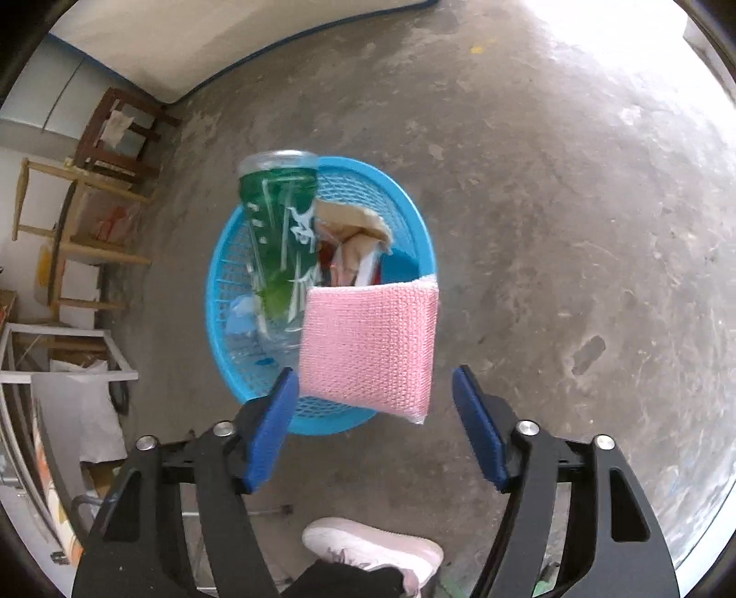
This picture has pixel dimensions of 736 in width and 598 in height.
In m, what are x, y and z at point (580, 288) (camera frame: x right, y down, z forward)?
(0.287, -0.024, 0.323)

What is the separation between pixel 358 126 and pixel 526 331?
1.548ft

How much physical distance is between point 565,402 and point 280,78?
3.313 feet

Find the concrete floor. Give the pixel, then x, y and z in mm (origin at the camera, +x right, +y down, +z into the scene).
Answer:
[552, 230], at (254, -107, 341)

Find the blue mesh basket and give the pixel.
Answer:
[221,295]

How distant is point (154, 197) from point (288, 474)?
112.7cm

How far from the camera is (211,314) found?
27.7 cm

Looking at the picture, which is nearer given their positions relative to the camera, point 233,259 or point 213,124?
point 233,259

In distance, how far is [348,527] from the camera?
1.329 ft

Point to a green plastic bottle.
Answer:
(281,230)

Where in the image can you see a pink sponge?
(368, 350)

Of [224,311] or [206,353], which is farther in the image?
[206,353]

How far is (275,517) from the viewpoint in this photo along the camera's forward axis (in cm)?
50.5

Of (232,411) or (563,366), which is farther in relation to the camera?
(232,411)

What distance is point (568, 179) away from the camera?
0.329 metres

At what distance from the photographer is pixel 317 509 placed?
0.464m

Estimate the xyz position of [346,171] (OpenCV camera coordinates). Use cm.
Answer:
(-2.5, -12.0, 23.4)

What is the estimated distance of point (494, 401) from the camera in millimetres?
86

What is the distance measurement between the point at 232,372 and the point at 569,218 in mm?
479

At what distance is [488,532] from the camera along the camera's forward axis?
33.7 cm

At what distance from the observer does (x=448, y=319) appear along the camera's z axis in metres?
0.396
